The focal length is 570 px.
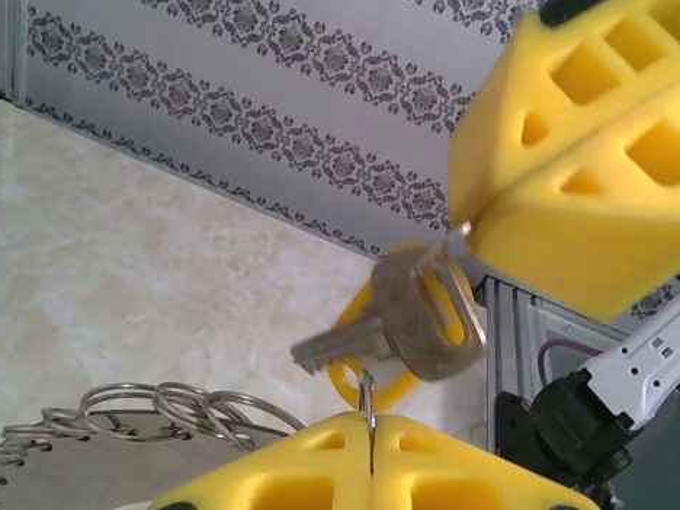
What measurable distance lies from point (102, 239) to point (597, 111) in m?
0.62

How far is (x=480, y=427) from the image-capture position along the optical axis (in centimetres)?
61.0

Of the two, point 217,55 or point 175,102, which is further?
point 175,102

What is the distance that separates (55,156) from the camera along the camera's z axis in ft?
2.30

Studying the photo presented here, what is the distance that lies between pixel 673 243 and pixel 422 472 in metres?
0.05

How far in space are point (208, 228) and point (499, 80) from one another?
629mm

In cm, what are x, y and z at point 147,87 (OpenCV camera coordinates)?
(-25.8, -22.4, 77.0)

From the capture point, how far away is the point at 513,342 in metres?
0.73

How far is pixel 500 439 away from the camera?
595 mm

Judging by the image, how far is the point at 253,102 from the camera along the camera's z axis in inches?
29.47

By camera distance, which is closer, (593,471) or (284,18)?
(593,471)

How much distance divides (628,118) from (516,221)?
2.6 cm

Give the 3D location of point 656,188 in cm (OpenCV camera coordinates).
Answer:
(4.9, -1.0, 8.6)

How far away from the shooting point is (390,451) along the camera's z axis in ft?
0.26

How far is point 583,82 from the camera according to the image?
0.322 feet

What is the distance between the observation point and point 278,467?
0.245ft

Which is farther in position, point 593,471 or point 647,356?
point 593,471
